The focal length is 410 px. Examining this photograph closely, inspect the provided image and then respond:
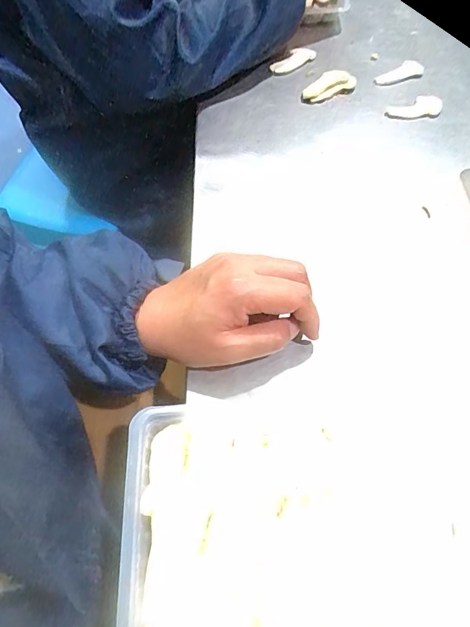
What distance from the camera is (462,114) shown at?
0.48m

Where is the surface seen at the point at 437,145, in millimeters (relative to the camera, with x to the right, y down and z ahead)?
(222, -184, 453)

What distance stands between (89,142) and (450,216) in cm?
47.9

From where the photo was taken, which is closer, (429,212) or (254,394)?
(254,394)

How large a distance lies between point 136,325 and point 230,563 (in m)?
0.17

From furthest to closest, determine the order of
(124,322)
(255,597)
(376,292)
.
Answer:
(376,292)
(124,322)
(255,597)

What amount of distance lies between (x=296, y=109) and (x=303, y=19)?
213mm

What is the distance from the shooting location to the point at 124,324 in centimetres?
30.0

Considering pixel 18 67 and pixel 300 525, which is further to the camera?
pixel 18 67

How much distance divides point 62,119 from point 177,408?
0.47m

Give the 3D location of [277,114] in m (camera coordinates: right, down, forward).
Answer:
(0.050, -0.239, 0.494)

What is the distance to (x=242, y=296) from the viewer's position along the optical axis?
0.28 meters

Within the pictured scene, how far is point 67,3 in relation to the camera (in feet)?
1.37

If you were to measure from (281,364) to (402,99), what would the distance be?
1.260 ft

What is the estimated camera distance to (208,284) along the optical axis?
0.29m

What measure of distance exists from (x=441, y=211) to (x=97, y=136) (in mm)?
450

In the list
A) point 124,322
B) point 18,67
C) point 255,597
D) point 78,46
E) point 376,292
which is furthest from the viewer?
point 18,67

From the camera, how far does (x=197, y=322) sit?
0.28 meters

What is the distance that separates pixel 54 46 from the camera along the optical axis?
46.8 centimetres

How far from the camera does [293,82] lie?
52.2 cm

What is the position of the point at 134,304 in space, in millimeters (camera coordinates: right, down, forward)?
(-75, -7, 307)

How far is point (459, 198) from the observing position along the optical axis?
1.371ft
